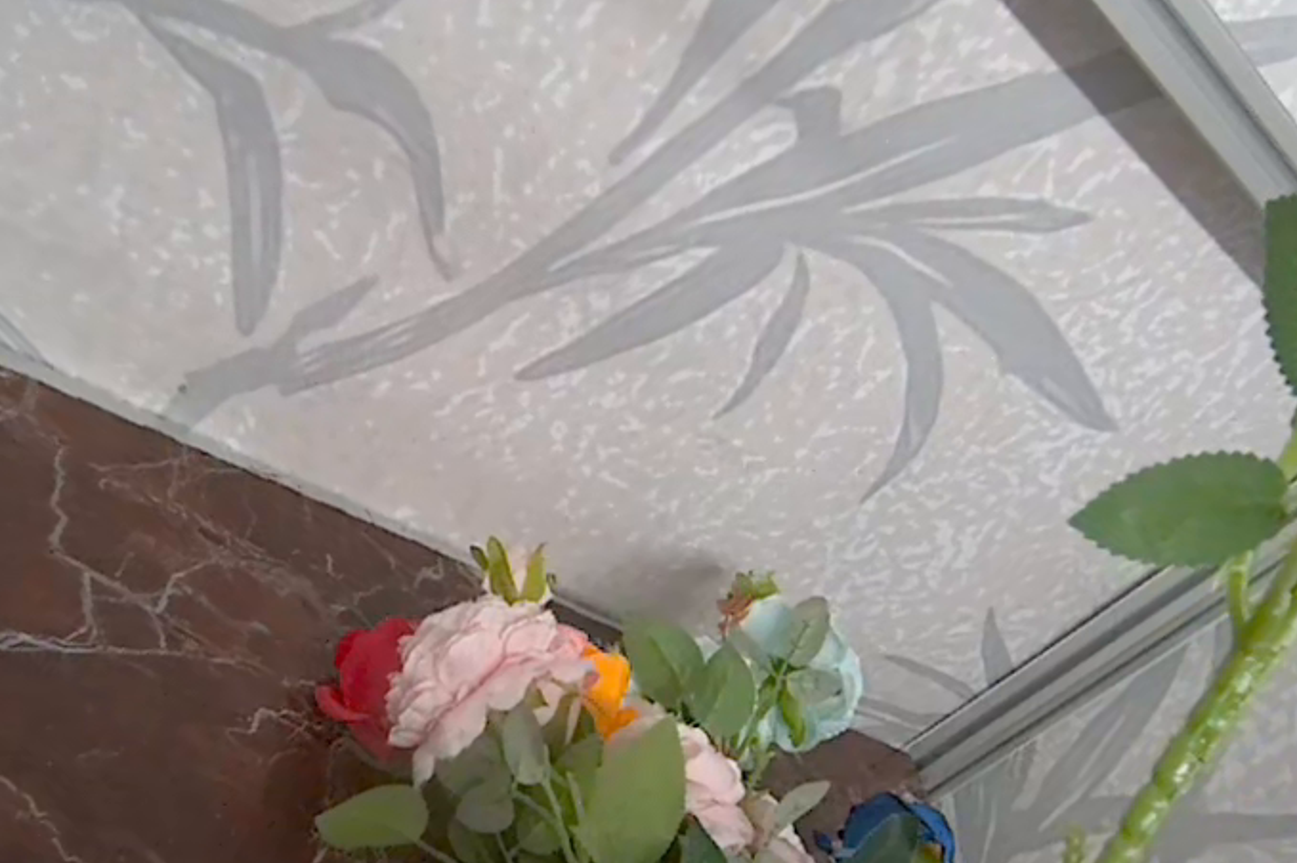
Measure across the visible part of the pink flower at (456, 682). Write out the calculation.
Real size ≈ 7.4 cm
Edge pixels: (386, 719), (564, 626)
Size in the image = sqrt((564 - 386)^2 + (719 - 626)^2) = 201 px
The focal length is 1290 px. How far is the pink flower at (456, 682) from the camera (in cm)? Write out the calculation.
Distance from the camera = focal length * real size / size in the image = 1290 * 7.4 / 201 = 47.5 cm
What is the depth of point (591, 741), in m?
0.51
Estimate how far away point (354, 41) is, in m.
0.50
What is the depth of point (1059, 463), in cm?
76.3
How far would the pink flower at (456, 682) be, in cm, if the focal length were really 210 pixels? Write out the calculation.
Distance from the camera = focal length * real size / size in the image = 210 * 7.4 / 201 = 7.7 cm
